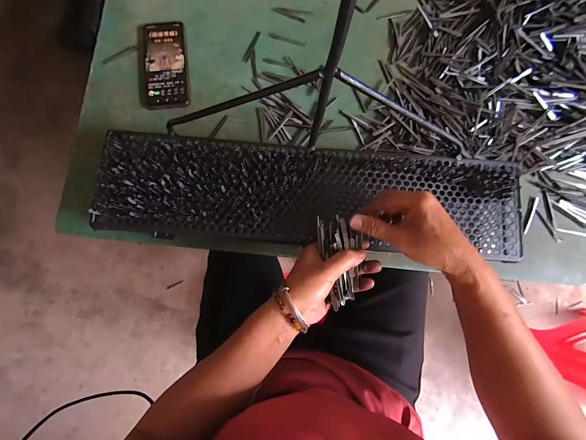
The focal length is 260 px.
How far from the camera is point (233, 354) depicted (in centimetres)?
28.0

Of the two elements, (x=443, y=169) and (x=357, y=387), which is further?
(x=443, y=169)

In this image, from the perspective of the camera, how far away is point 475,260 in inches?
9.89

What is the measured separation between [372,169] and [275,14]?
1.189 feet

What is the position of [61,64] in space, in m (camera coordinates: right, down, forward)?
(-1.087, -0.729, 1.213)

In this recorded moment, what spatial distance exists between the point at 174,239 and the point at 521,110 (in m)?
0.63

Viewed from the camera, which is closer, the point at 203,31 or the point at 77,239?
the point at 203,31

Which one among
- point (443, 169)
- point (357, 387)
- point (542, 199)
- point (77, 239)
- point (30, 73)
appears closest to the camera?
point (357, 387)

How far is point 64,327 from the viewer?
1.02 m

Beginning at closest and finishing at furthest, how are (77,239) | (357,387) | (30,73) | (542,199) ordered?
1. (357,387)
2. (542,199)
3. (77,239)
4. (30,73)

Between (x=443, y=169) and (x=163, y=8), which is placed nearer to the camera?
(x=443, y=169)

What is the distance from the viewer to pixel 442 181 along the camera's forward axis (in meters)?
0.38

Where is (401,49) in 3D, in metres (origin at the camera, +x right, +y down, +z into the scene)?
(0.201, -0.314, 0.475)

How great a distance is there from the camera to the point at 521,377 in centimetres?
25.1

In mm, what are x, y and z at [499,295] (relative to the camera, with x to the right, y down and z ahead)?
(202, 74, 253)

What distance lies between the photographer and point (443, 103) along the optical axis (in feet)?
1.46

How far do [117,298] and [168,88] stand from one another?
2.966ft

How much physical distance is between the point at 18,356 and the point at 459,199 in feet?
5.18

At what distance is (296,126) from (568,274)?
1.685 feet

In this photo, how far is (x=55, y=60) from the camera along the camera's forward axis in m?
1.20

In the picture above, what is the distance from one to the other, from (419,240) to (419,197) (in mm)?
45

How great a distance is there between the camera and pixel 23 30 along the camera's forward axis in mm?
1135

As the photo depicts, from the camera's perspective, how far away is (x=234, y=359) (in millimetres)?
277
